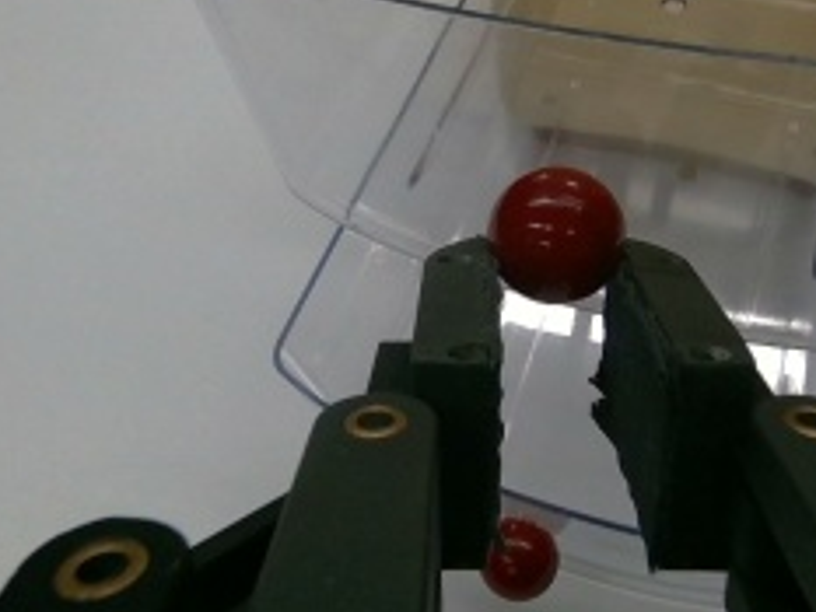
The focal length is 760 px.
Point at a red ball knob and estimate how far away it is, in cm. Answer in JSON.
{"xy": [555, 218], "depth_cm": 10.4}
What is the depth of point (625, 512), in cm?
19.8
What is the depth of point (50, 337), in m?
0.248
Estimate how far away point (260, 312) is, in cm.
24.8
